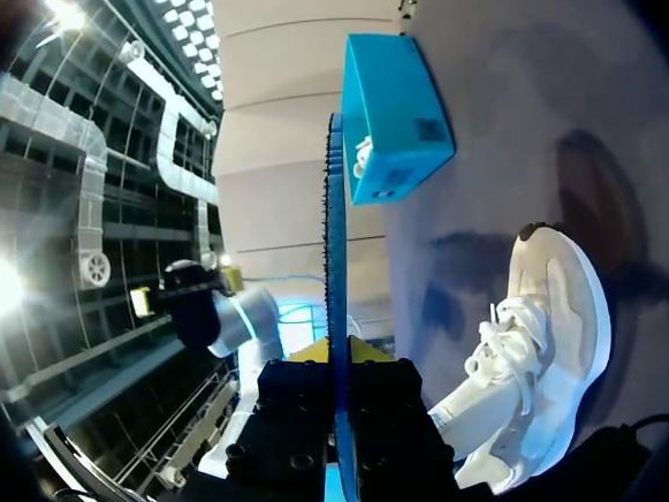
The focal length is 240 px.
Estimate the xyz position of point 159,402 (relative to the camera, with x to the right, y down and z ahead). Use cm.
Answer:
(-415.7, 358.0, 374.7)

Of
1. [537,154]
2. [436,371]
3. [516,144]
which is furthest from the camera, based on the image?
[436,371]

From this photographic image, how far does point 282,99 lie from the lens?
193.3 cm

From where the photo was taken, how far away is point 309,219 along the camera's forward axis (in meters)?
1.923

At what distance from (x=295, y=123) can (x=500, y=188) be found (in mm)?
1961

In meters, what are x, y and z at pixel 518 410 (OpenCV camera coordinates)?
(0.133, 0.118, 0.108)

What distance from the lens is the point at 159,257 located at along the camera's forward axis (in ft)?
15.426

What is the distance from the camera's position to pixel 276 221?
1.916 metres

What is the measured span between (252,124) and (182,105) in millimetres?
4767

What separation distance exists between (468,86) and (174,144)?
253.85 inches

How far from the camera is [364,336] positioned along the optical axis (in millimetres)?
2159

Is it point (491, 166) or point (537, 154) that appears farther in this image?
point (491, 166)

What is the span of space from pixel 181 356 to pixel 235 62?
6451 mm

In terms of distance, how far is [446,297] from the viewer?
0.443 meters

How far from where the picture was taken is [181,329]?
0.257 meters

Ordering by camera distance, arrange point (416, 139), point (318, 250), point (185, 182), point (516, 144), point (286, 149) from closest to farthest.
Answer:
point (516, 144) < point (416, 139) < point (286, 149) < point (318, 250) < point (185, 182)

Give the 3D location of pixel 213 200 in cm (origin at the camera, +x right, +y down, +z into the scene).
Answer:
(-350.2, -143.4, 629.3)

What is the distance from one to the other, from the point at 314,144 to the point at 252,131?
580mm

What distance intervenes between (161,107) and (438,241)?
6287 millimetres

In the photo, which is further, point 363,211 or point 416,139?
point 363,211

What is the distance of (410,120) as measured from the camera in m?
0.331

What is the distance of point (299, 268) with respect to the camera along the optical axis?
6.661 feet

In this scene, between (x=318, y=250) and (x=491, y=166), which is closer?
(x=491, y=166)
